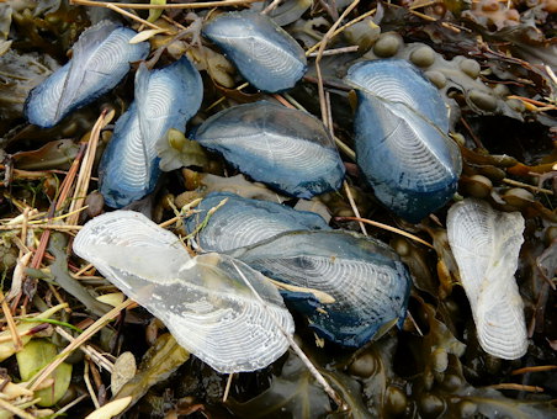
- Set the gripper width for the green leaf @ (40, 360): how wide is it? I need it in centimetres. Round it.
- 1 cm.
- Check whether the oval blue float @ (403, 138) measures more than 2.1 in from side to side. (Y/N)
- N.
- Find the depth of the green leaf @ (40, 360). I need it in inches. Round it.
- 8 in.
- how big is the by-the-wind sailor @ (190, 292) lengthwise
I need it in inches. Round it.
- 2 in.
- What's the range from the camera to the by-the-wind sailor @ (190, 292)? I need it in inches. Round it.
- 8 in.
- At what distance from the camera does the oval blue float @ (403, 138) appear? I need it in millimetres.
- 225 mm.
